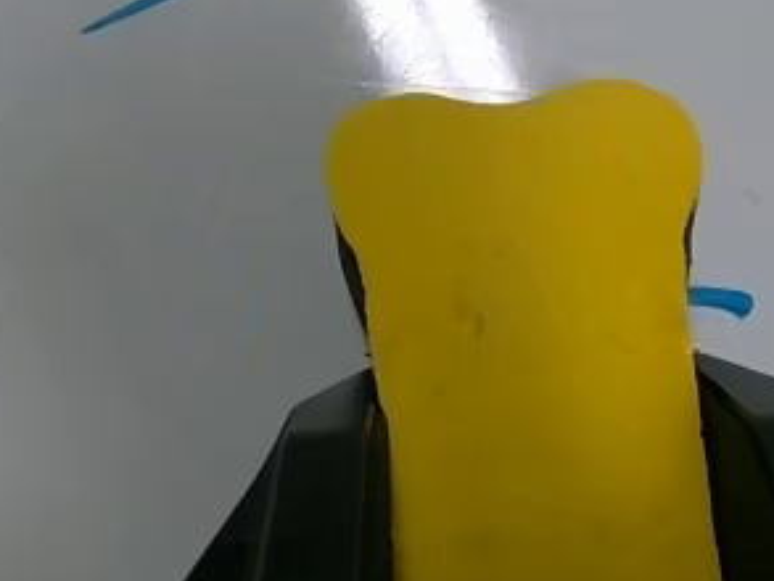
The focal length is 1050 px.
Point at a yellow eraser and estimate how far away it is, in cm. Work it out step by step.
Location: (542, 468)
Edge pixels: (392, 495), (705, 470)
Apparent span = √((705 − 392)² + (495 − 470)²) = 314 px
Actual span ≈ 2.4 cm
Depth = focal length × actual span ÷ apparent span = 1050 × 2.4 ÷ 314 = 8.0 cm
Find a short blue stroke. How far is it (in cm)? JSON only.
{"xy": [722, 305], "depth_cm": 12.5}
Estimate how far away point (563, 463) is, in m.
0.080
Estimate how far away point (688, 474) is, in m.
0.081
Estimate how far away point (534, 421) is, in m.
0.082
